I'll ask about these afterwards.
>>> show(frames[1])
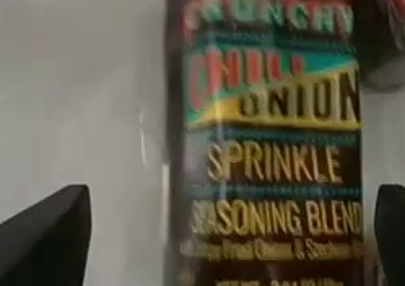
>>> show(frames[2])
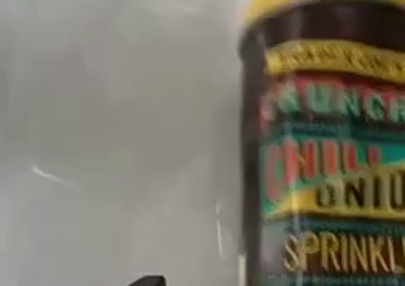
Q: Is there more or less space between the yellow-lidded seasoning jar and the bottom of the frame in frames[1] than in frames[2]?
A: more
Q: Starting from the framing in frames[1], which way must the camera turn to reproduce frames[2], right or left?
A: left
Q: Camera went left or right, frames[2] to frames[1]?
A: right
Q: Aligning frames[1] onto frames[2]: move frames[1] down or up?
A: down
